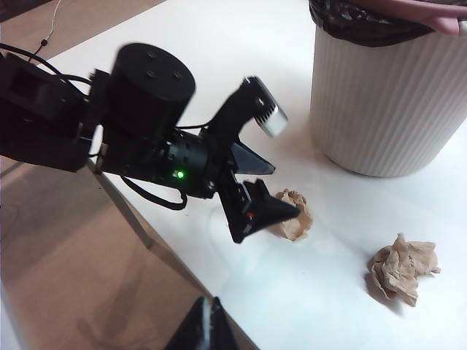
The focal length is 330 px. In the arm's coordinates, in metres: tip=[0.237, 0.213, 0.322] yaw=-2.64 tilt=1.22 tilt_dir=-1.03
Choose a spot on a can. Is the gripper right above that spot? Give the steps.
Can: at (386, 103)
Going straight down, the gripper lands: below the image
Offset right in the image: about 0.144 m
Offset up in the image: about 0.245 m
Image right, in the arm's axes = (cos(yaw), sin(yaw)) = (cos(-2.64), sin(-2.64)) = (-0.877, -0.481)
Image up, in the arm's axes = (-sin(yaw), cos(yaw)) = (0.481, -0.877)
Move = offset right * image right + offset up * image up = 0.144 * (-0.877, -0.481) + 0.245 * (0.481, -0.877) = (-0.008, -0.284) m
Goal = tip + move = (0.237, 0.213) + (-0.008, -0.284) = (0.229, -0.071) m
Length of the move = sqrt((-0.008)^2 + (-0.284)^2) = 0.284 m
Lined up (within 0.02 m)? 0.284 >= 0.02, so no
